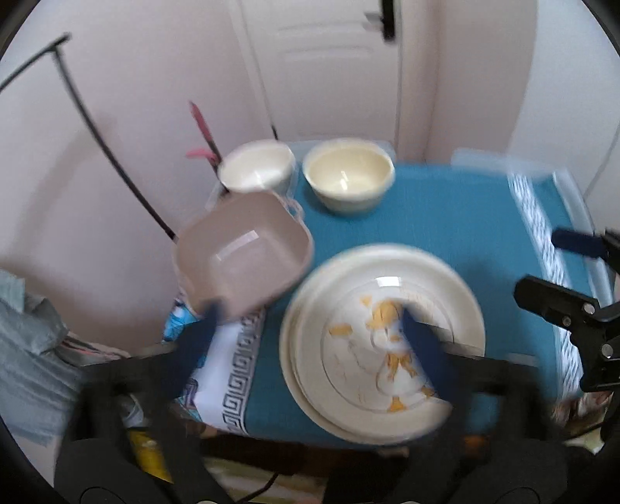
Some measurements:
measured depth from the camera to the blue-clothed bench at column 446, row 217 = 30.5 centimeters
